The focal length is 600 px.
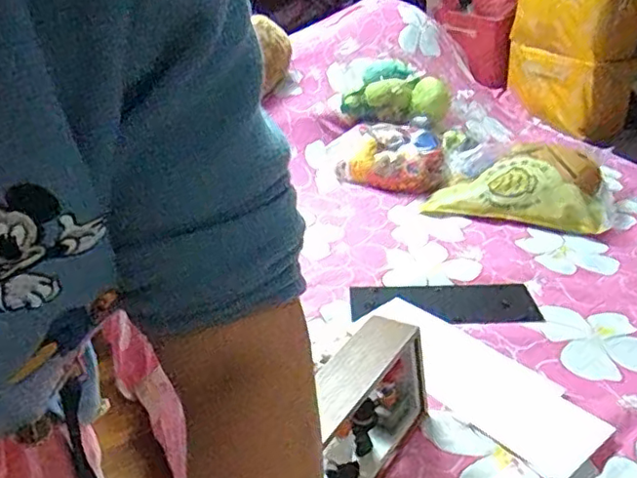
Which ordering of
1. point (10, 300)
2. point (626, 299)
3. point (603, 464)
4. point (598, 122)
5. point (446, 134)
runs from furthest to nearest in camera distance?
point (598, 122), point (446, 134), point (626, 299), point (603, 464), point (10, 300)

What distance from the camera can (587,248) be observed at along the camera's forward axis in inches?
52.62

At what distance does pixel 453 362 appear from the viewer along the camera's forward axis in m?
1.081

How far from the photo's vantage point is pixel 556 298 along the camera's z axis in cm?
117.2

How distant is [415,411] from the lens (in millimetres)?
870

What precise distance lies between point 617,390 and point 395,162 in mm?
846

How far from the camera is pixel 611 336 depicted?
1061mm

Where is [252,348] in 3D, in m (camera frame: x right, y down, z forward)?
(-0.035, 0.058, 0.316)

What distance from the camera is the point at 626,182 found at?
1.618 meters

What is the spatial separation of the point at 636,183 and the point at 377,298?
34.47 inches

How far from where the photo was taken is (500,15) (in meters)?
2.162

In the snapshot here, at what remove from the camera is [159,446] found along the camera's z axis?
1.343m

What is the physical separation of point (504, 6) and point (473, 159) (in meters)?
0.842

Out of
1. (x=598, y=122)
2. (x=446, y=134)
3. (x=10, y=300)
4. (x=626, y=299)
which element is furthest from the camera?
(x=598, y=122)

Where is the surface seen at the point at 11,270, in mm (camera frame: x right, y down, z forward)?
(-117, 12, 231)

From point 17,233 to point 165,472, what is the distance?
1.196 metres

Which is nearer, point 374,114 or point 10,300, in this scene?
point 10,300

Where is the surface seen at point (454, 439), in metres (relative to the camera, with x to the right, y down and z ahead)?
(0.198, 0.292, 0.871)

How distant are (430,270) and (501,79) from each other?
120.3cm

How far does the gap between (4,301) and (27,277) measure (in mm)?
13

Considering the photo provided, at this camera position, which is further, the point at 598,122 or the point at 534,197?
the point at 598,122

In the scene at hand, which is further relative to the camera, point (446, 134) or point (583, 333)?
point (446, 134)

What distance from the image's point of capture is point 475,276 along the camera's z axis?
1.223m
